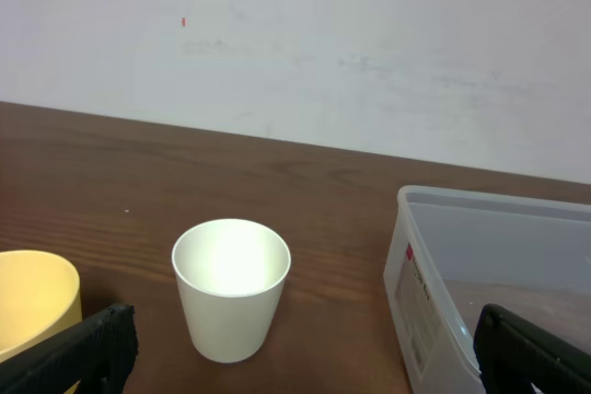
If the white cup at (231, 257) stays put and the yellow cup at (12, 288) is nudged so they separate, which way is the yellow cup at (12, 288) nudged, right or left, as the camera sees it?
[A] right [B] left
Answer: [B]
If you stood behind the camera looking the way it points, which hand would be on the side of the yellow cup at (12, 288): right or left?
[A] left [B] right
Answer: [A]
If you push the white cup at (231, 257) sideways from its right side, as seen from the camera, does it move away from the gripper or toward the gripper?
[A] toward the gripper [B] away from the gripper
Answer: [B]
